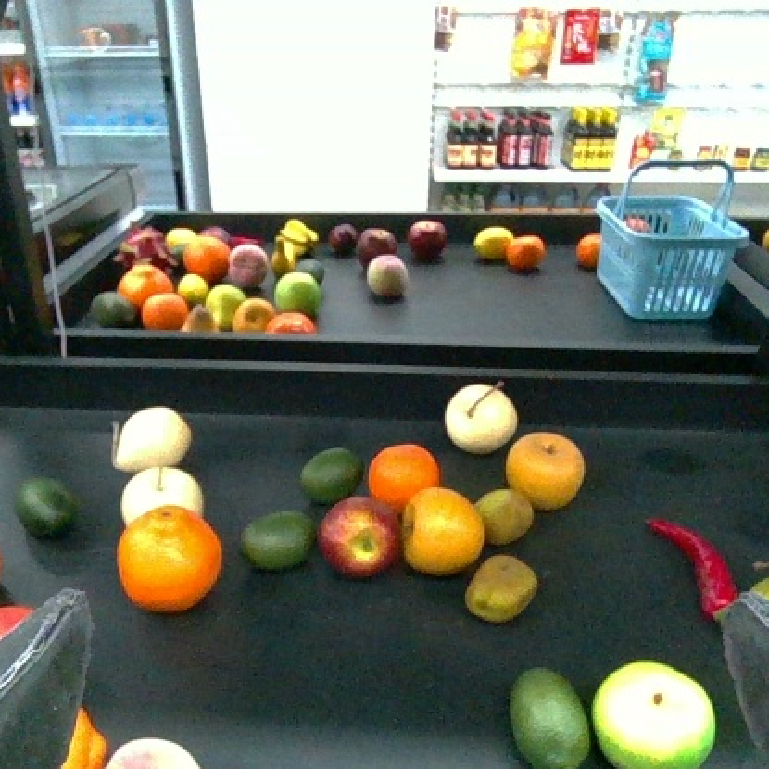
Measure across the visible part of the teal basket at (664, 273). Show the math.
True size ≈ 31.5 cm
Edges: (603, 240), (747, 240)
Apparent size = 747 - 603 = 144 px
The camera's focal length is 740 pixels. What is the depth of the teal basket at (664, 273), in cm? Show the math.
Distance = focal length · true size / apparent size = 740 · 31.5 / 144 = 161.9 cm
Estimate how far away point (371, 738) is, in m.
0.577
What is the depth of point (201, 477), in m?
0.910
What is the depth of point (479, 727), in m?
0.583
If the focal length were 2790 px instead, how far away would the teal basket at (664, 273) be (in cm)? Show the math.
Distance = focal length · true size / apparent size = 2790 · 31.5 / 144 = 610.3 cm
